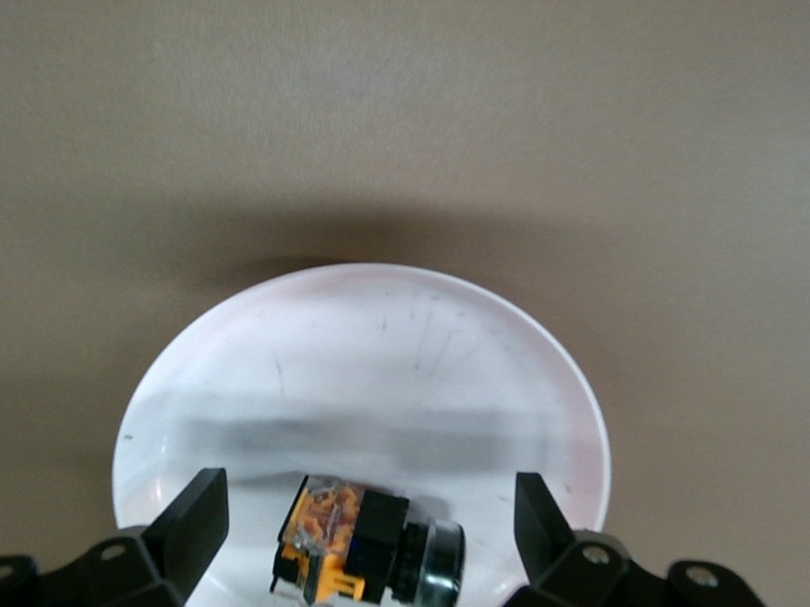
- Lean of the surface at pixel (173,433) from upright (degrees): 66
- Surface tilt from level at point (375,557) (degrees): 35
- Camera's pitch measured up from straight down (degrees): 15
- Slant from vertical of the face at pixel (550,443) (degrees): 69
